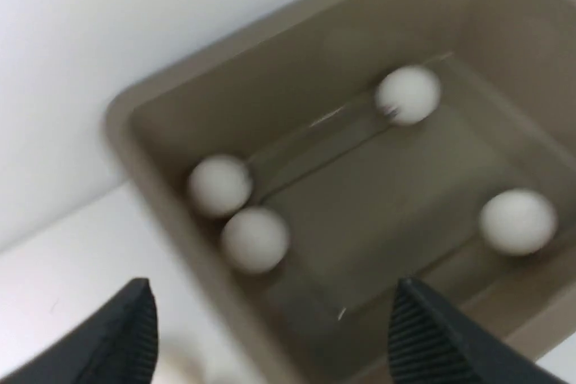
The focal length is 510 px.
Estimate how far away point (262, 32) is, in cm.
29.5
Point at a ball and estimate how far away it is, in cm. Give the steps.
Position in the image: (518, 219)
Endpoints: (485, 239), (552, 205)
Size in the image = sqrt((552 - 485)^2 + (239 - 205)^2) = 75 px
True size ≈ 4.6 cm
Distance from the camera = focal length * true size / size in the image = 510 * 4.6 / 75 = 31.3 cm
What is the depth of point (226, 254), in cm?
31.3
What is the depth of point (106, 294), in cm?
32.4
